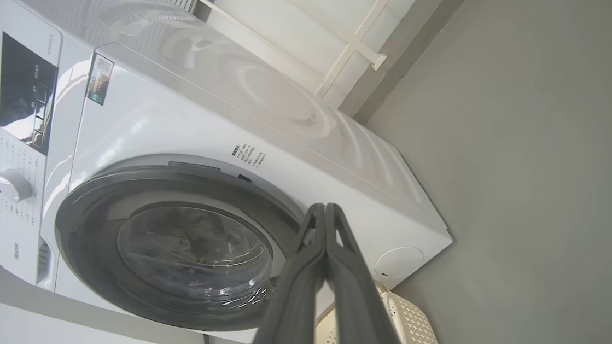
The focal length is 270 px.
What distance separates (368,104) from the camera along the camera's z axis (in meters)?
1.21

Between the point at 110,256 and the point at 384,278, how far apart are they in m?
0.56

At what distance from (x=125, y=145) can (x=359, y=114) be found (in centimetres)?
99.4

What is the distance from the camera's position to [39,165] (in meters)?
0.42

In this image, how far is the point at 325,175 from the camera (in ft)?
1.49

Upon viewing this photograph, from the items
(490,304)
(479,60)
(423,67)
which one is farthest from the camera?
(423,67)

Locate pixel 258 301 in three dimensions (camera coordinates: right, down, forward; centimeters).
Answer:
(-10.5, 28.5, 57.7)

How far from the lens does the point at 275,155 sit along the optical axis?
428mm

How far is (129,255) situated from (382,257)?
518 millimetres

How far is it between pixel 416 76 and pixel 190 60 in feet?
2.88

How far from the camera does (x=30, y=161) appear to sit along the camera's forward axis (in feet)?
1.38

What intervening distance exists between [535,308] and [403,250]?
0.23m

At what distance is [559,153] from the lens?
0.46 m

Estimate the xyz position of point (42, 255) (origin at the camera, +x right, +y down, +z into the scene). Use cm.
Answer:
(-50.4, 16.0, 50.5)

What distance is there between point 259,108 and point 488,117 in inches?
21.97

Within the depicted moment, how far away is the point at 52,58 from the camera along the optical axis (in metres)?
0.35

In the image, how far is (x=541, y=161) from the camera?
1.598ft

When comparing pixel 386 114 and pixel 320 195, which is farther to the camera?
pixel 386 114

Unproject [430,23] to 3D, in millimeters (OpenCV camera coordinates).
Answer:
(482, -578, 1051)

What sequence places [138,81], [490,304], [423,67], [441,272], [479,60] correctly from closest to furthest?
1. [138,81]
2. [490,304]
3. [441,272]
4. [479,60]
5. [423,67]

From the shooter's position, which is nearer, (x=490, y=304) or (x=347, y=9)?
(x=490, y=304)

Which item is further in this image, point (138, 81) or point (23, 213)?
point (23, 213)

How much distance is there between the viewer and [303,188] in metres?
0.46
